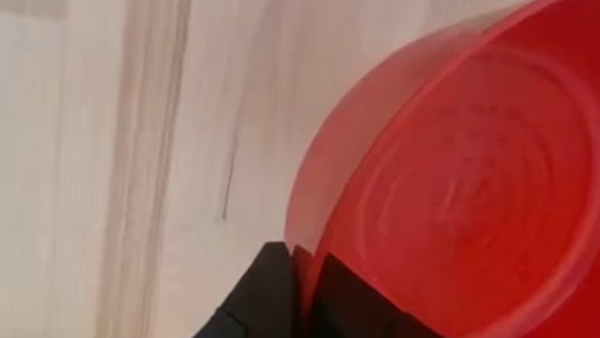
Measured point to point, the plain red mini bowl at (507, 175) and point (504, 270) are 2.8 centimeters apart.
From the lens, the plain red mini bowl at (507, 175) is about 15.0 centimeters away.
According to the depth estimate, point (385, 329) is 7.0 centimeters from the camera.
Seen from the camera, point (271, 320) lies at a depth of 7.1 centimeters.
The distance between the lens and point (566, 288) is 16.1 centimeters.
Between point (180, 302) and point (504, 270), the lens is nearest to point (504, 270).
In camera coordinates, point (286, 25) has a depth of 22.1 centimeters.
